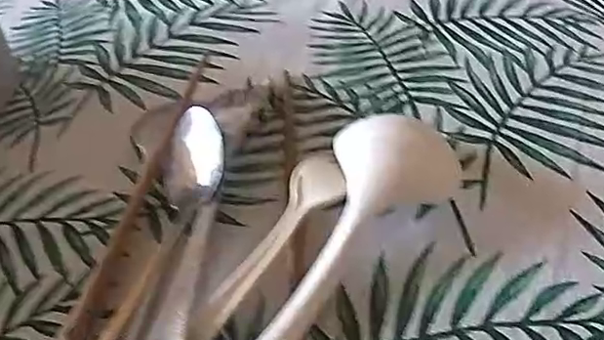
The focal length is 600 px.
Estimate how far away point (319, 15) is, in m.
0.33
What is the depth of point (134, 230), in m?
0.25
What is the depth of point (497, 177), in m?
0.24
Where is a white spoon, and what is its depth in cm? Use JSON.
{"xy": [316, 184], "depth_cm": 22.4}
